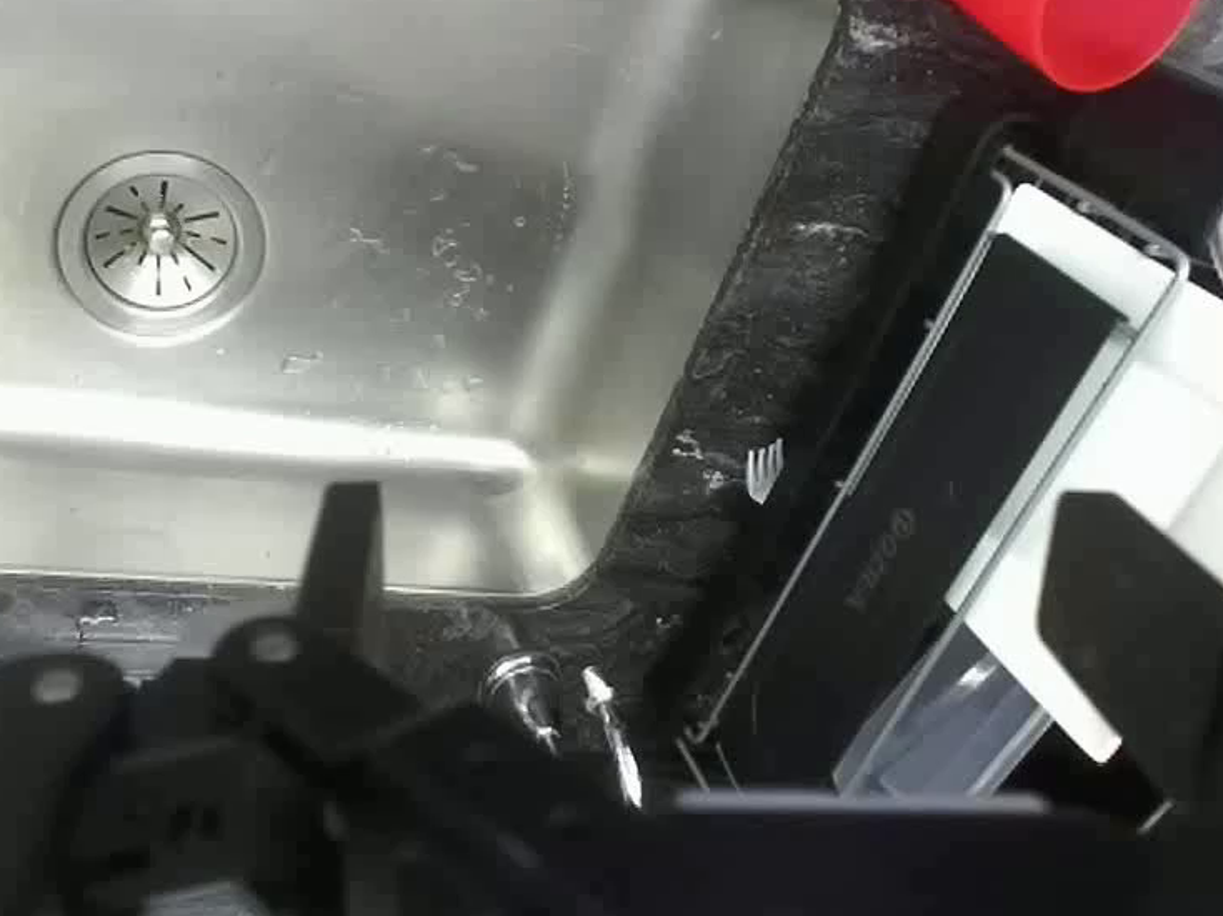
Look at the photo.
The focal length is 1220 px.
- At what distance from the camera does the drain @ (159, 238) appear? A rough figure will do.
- around 70 cm
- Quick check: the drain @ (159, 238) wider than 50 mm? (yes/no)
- yes
